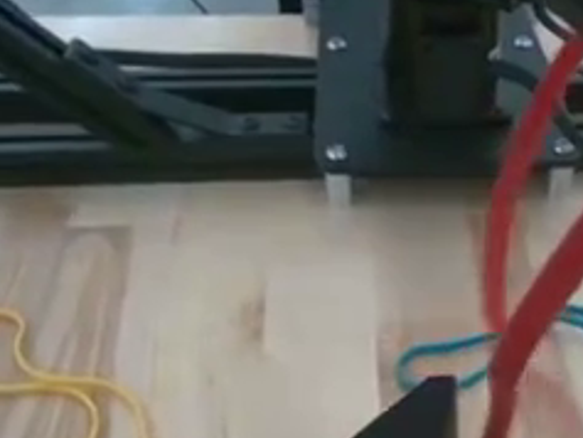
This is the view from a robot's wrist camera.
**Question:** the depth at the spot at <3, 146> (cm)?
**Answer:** Around 41.2 cm

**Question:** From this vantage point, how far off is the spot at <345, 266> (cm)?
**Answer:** Around 34.8 cm

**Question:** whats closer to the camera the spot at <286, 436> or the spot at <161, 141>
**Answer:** The spot at <286, 436>

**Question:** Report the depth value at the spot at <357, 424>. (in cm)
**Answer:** Around 28.2 cm

